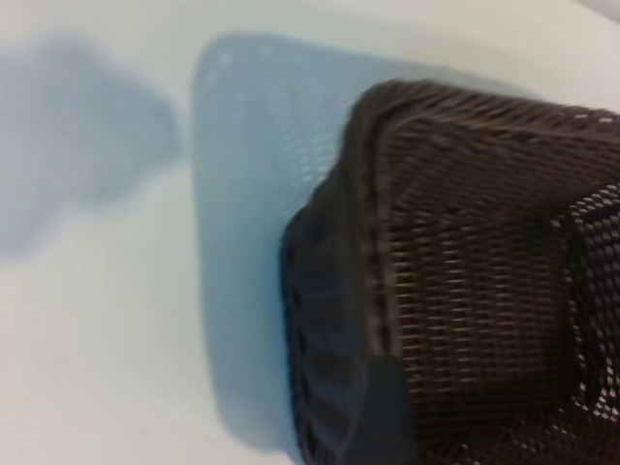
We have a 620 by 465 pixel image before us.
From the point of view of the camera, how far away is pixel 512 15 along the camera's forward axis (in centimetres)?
34.0

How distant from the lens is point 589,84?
38.5 cm

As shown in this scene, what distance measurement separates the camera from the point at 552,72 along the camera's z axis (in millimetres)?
362

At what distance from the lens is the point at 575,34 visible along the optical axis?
0.38 metres

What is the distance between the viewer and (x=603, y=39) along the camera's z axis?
401 mm
